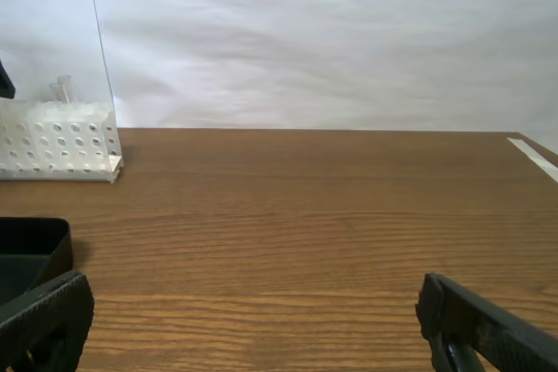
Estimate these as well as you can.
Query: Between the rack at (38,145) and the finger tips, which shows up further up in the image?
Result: The rack at (38,145)
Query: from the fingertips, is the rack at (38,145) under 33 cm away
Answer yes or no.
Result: No
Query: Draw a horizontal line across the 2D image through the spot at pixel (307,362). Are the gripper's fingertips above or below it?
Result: Above
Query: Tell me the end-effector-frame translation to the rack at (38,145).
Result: Left: 27.2 cm; down: 7.5 cm; forward: 31.4 cm
